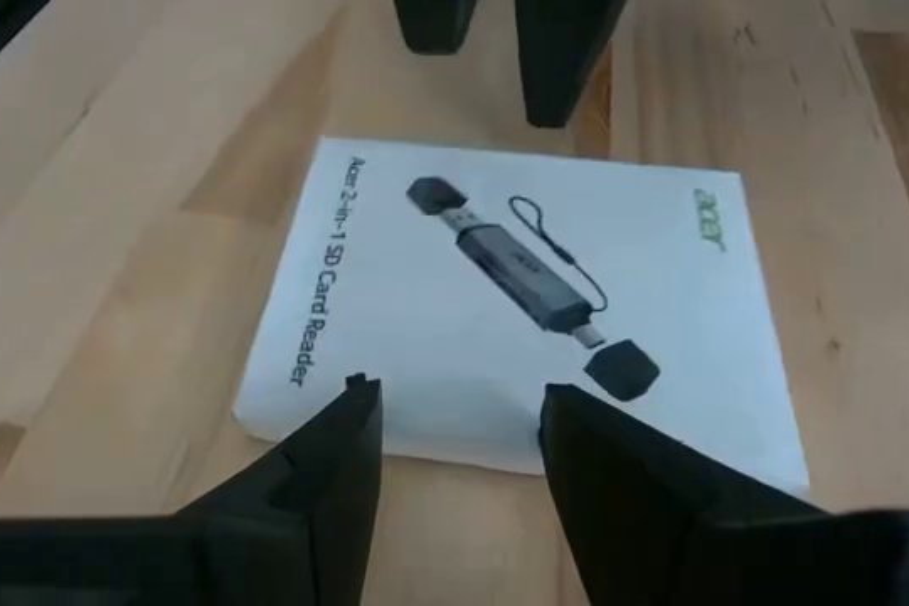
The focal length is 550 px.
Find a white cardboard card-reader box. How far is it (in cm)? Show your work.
Position in the image: (393, 308)
Opposite edges: (274, 291), (775, 336)
Apparent size = sqrt((775 - 274)^2 + (336 - 291)^2) = 503 px
Real size: about 12.1 cm
Depth = focal length * real size / apparent size = 550 * 12.1 / 503 = 13.2 cm
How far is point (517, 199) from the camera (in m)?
0.153
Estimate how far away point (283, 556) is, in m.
0.050
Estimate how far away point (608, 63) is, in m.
0.195
